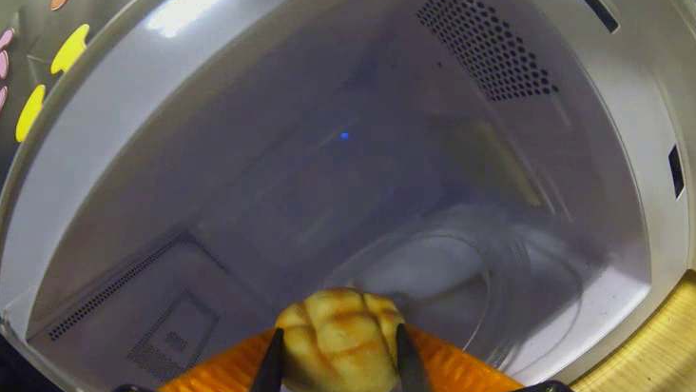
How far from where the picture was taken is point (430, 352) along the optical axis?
0.344 ft

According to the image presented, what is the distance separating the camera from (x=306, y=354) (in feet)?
0.383

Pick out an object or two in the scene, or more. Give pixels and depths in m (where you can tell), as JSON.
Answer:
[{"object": "bread roll", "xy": [340, 346], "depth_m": 0.117}, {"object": "pale wood-grain worktop", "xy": [685, 356]}, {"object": "white microwave", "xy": [333, 137]}, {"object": "glass turntable", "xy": [486, 300]}]

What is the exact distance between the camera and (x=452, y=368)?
90 mm

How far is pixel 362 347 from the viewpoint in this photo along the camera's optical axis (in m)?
0.116

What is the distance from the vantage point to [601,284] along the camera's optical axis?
95 mm

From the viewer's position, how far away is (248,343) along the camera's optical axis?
11.6cm

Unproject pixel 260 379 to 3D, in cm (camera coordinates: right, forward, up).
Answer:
(-3.1, 9.0, -7.5)

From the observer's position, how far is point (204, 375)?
0.279 ft

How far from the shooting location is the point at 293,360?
11.6cm

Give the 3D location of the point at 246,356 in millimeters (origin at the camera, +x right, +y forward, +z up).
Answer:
(-41, 105, -74)
